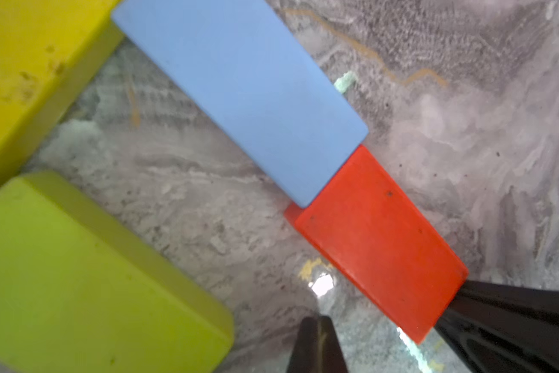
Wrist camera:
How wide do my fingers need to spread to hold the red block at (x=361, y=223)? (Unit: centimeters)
About 2.9 centimeters
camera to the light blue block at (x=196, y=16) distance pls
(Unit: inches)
About 2.6 inches
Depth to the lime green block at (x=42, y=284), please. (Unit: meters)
About 0.061 meters
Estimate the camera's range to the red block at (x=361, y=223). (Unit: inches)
About 3.3 inches
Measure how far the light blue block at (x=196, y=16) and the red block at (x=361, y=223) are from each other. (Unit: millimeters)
About 64 millimeters
